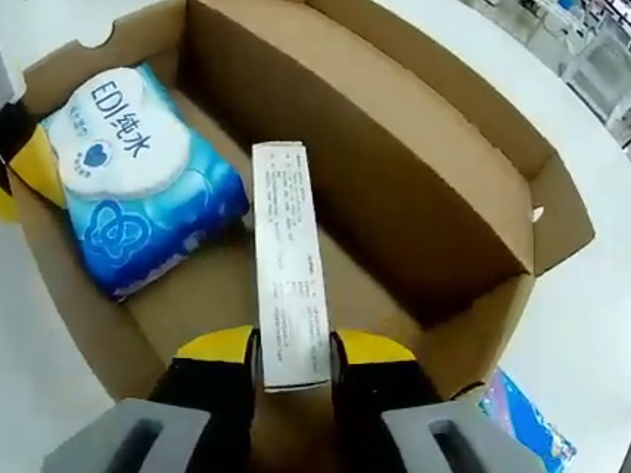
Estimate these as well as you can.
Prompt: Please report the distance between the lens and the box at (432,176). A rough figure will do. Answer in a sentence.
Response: The camera is 0.13m from the box at (432,176).

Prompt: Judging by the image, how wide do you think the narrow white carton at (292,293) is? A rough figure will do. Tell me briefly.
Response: Probably around 0.03m.

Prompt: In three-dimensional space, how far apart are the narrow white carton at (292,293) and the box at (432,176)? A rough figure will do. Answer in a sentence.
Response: I get 0.08m.

